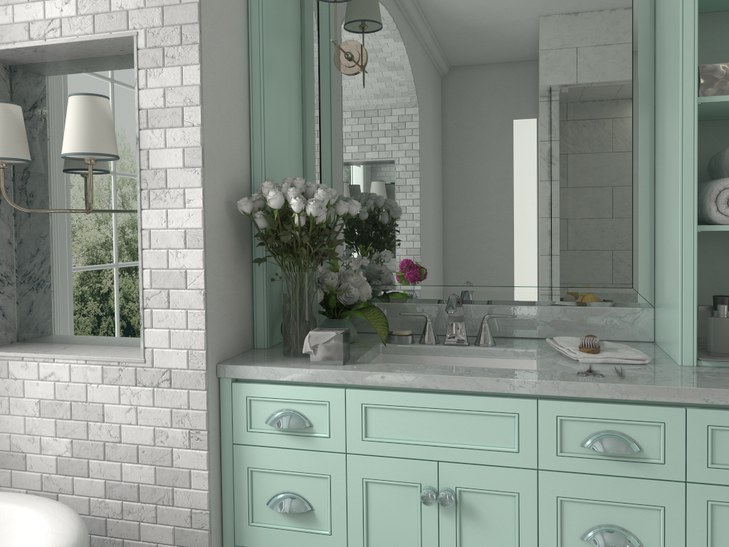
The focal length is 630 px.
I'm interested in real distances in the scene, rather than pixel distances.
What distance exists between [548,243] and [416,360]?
2.34 ft

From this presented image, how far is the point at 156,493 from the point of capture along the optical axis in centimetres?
215

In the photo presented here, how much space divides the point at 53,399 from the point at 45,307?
0.40 meters

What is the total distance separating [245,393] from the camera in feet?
6.99

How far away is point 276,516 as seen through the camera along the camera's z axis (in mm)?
2121

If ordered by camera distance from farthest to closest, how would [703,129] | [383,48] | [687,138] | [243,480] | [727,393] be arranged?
1. [383,48]
2. [703,129]
3. [243,480]
4. [687,138]
5. [727,393]

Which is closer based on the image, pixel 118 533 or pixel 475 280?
pixel 118 533

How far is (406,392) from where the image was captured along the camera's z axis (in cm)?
199

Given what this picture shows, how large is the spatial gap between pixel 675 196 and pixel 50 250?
2.28m

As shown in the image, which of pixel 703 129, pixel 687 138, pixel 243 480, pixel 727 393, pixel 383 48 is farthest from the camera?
pixel 383 48

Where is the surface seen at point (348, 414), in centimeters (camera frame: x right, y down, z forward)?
(-5, 54, 204)

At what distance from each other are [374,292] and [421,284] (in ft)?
0.68

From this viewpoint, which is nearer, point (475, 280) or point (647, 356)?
point (647, 356)

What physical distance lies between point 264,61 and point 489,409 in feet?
4.91

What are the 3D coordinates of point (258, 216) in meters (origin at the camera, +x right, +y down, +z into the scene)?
(-0.37, -0.11, 2.20)

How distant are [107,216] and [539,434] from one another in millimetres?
1707

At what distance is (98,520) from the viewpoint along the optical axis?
2.21 metres

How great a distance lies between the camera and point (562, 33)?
2513 mm

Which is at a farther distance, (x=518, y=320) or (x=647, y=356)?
(x=518, y=320)

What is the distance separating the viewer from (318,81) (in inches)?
109

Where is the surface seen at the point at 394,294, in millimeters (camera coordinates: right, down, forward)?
(127, 204, 2708)

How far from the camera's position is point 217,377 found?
84.6 inches

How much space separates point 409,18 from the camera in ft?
8.76
